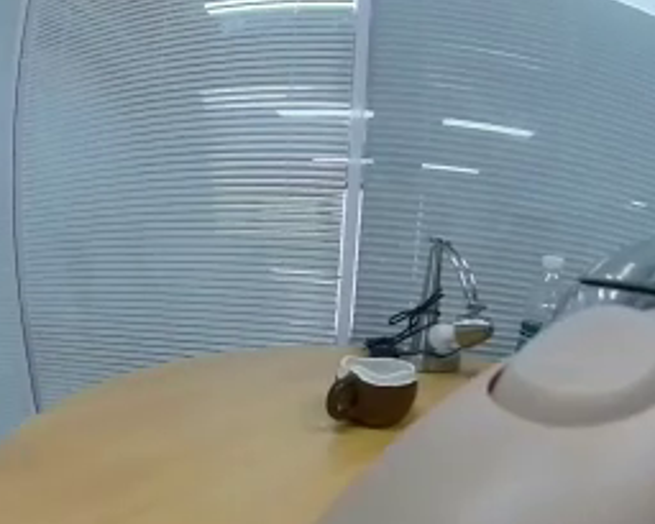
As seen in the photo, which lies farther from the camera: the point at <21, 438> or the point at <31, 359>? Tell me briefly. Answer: I'd go with the point at <31, 359>.
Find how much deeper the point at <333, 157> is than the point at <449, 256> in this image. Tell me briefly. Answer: By about 283 millimetres.
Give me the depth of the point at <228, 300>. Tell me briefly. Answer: About 1019 millimetres from the camera.
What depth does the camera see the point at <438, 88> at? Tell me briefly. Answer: 985 millimetres, roughly.
